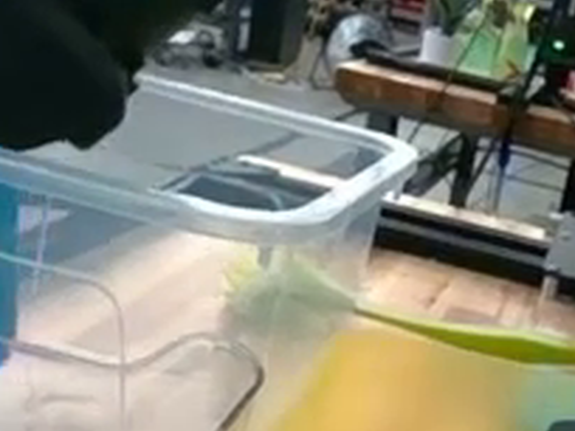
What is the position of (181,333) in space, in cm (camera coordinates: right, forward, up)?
(-3.8, 36.8, -4.6)

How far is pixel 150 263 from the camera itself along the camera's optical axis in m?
0.358

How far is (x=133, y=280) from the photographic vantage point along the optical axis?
36.3cm

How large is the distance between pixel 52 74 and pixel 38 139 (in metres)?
0.028

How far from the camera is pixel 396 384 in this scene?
42.7cm

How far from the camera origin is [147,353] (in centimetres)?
37.4

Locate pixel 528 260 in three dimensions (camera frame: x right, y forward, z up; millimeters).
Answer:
(220, 818, -40)

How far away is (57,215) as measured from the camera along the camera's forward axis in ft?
1.179

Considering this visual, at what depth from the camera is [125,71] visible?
406 millimetres

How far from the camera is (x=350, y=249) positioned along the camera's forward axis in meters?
0.438

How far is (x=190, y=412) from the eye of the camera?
0.381 metres

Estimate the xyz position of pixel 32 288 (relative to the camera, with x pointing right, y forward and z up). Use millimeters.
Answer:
(-92, 377, -29)

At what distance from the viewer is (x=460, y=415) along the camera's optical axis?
424 millimetres

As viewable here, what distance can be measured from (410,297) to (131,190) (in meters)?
0.435
